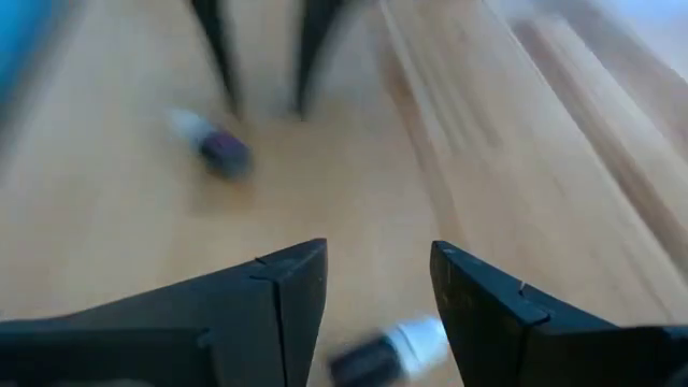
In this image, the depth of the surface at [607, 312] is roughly 5.7 in.
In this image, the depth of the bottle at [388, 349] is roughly 4.9 in.
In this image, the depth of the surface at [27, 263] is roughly 6.3 in.
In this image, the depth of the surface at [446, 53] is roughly 9.7 in.
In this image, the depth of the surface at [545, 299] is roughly 2.7 in.
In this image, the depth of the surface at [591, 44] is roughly 9.8 in.
